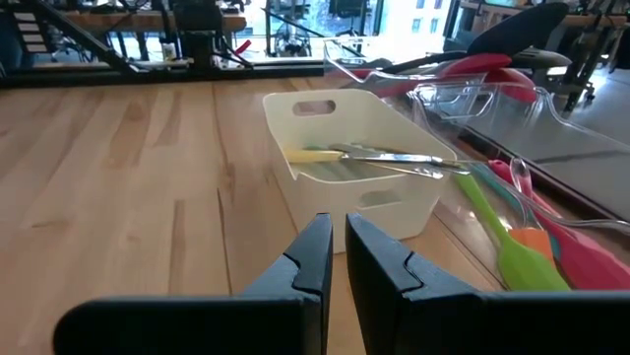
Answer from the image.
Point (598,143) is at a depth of 34.1 centimeters.
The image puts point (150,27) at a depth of 153.5 centimeters.
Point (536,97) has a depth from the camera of 38.4 centimeters.
